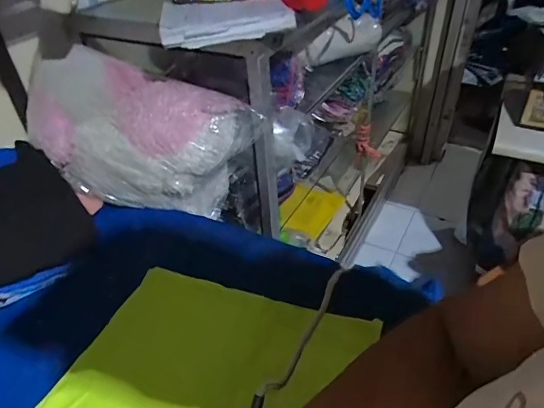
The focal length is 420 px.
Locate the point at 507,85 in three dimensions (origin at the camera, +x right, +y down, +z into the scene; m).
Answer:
(0.772, -0.389, 1.367)

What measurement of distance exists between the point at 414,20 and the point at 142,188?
5.842 feet

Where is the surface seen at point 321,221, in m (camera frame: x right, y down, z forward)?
(0.171, 0.060, 1.443)

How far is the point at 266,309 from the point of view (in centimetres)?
56.7

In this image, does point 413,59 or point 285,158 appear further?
point 413,59

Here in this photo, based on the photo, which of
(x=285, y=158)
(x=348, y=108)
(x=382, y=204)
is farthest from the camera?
(x=382, y=204)

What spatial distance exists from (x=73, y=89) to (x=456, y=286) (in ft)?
5.29

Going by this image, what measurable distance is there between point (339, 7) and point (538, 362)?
0.95 metres

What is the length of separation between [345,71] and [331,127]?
0.606 ft

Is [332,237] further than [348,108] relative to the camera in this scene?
Yes

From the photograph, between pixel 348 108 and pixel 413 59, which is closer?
pixel 348 108

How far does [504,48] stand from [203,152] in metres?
2.38

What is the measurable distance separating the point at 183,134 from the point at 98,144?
158 mm

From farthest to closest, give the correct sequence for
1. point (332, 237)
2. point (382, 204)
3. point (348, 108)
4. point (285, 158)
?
point (382, 204), point (332, 237), point (348, 108), point (285, 158)

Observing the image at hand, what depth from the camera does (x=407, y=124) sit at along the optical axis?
219.1cm

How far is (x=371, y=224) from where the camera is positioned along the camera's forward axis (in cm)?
179.5

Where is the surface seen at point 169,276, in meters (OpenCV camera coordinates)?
(-0.162, 0.114, 0.654)

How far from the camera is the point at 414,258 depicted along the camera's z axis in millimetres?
1742

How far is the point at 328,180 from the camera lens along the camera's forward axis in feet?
4.83

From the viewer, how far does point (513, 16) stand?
222.2cm

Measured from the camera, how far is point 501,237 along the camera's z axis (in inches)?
57.67

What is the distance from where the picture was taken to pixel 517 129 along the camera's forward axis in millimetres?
1147

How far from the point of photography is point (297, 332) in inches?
21.52
